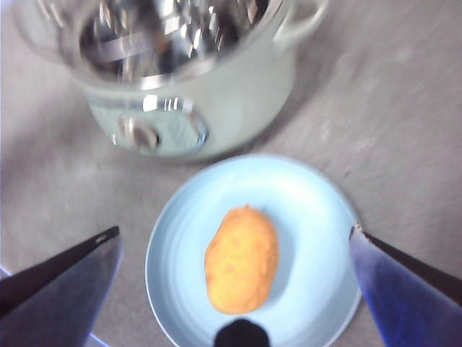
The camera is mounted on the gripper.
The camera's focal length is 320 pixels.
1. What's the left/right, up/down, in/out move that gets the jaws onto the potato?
Right by 5 mm, then down by 97 mm, then forward by 104 mm
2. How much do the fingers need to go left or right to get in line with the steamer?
Left by 18 mm
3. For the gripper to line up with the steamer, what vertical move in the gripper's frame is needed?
Up by 17 mm
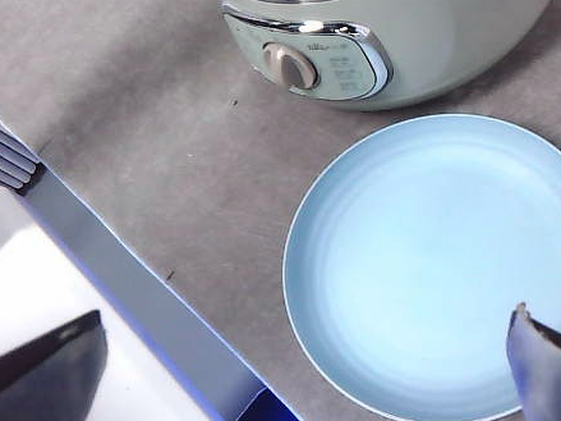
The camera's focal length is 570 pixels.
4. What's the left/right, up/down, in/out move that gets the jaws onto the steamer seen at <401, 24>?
Right by 55 mm, then up by 53 mm, then forward by 243 mm
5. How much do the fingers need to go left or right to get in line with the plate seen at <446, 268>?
Right by 90 mm
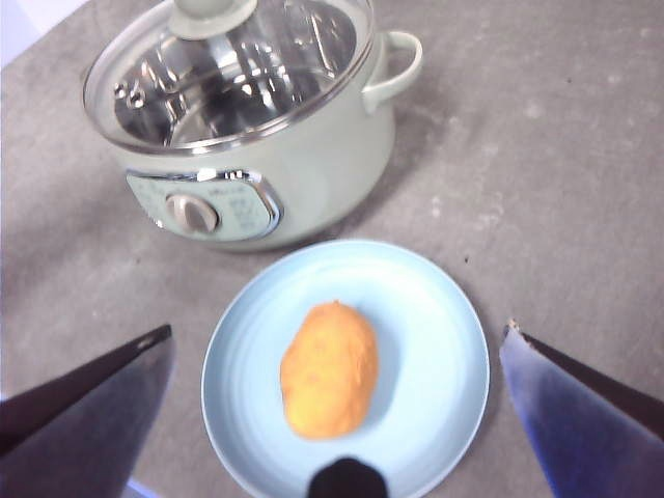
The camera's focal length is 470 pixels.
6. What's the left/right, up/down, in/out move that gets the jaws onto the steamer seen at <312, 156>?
Left by 20 mm, then up by 11 mm, then forward by 229 mm
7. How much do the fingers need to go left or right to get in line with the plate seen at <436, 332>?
Right by 71 mm
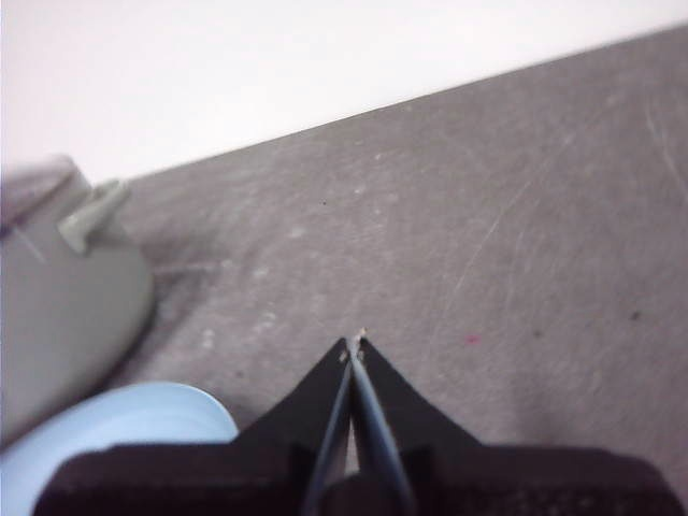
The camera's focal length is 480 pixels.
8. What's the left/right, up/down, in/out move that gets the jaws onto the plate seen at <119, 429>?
Left by 151 mm, then down by 147 mm, then forward by 140 mm
